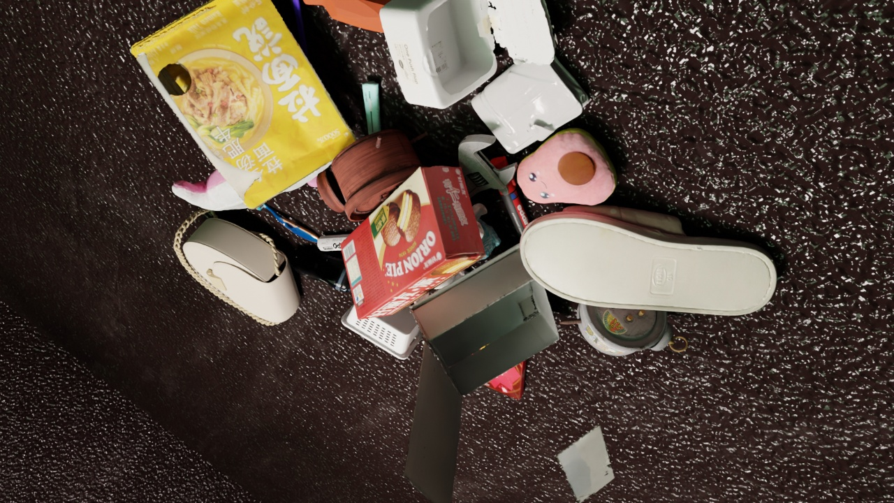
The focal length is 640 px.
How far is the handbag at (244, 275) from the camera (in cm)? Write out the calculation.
Opposite edges: (177, 230), (300, 303)
Physical size ≈ 26.3 cm
Apparent size = √((300 - 177)² + (303 - 230)²) = 143 px
Depth = focal length × physical size / apparent size = 640 × 26.3 / 143 = 117.7 cm
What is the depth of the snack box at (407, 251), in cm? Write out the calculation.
Opposite edges: (348, 279), (470, 200)
Physical size ≈ 18.1 cm
Apparent size = √((470 - 348)² + (279 - 200)²) = 145 px
Depth = focal length × physical size / apparent size = 640 × 18.1 / 145 = 79.9 cm
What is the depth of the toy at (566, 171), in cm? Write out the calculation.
Opposite edges: (516, 175), (616, 176)
Physical size ≈ 10.9 cm
Apparent size = √((616 - 516)² + (176 - 175)²) = 100 px
Depth = focal length × physical size / apparent size = 640 × 10.9 / 100 = 69.8 cm
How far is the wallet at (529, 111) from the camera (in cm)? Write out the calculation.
Opposite edges: (491, 132), (568, 71)
Physical size ≈ 10.4 cm
Apparent size = √((568 - 491)² + (132 - 71)²) = 98 px
Depth = focal length × physical size / apparent size = 640 × 10.4 / 98 = 67.9 cm
